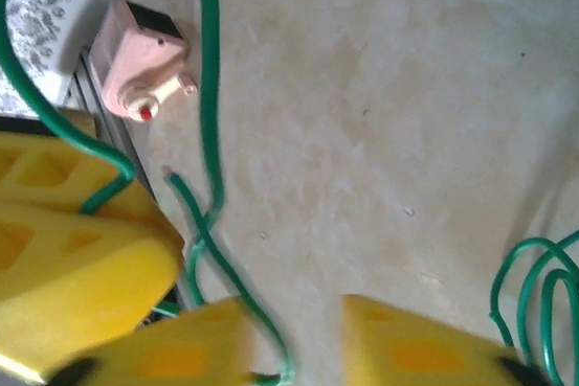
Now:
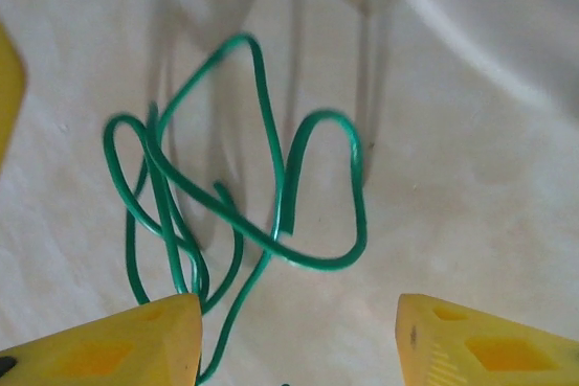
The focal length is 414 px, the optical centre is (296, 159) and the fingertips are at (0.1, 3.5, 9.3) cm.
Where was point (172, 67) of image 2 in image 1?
[557, 203]
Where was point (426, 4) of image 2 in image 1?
out of view
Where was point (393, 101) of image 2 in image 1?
out of view
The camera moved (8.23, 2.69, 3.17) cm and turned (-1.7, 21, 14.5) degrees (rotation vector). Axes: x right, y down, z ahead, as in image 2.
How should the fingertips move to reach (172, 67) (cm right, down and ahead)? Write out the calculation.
In image 1: (557, 203)
Lens distortion: small
Without the rotation = (557, 203) rotated by (1.7, -21, -14.5) degrees = (380, 146)
Shift in x = 380 - 172 = 208 px
Pixels from centre = 380 - 296 = 84 px
Depth = (focal length × move right - pixels from centre × move ahead) / shift = (414 × 8.23 - 84 × 3.17) / 208 = (3407.22 - 266.28) / 208 = 3140.94 / 208 = 15.1 cm
Right of the camera = (x - centre x) × depth / focal length = (172 - 296) × 15.1 / 414 = -4.5 cm
Down from the camera = (y - centre y) × depth / focal length = (67 - 159) × 15.1 / 414 = -3.4 cm
From the fingertips = (right, down, depth) - fingertips = (-4.5, -3.4, 15.1) - (0.1, 3.5, 9.3) = (-4.6, -6.9, 5.8) cm
Between the fingers? no
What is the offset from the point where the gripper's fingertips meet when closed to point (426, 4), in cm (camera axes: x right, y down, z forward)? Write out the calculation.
In image 1: out of view, so can't triangulate
Estimated depth ≈ 11.1 cm
Right of the camera = (x - centre x) × depth / focal length = (426 - 296) × 11.1 / 414 = 3.5 cm
Down from the camera = (y - centre y) × depth / focal length = (4 - 159) × 11.1 / 414 = -4.2 cm
From the fingertips = (right, down, depth) - fingertips = (3.5, -4.2, 11.1) - (0.1, 3.5, 9.3) = (3.4, -7.7, 1.8) cm
Between the fingers? no
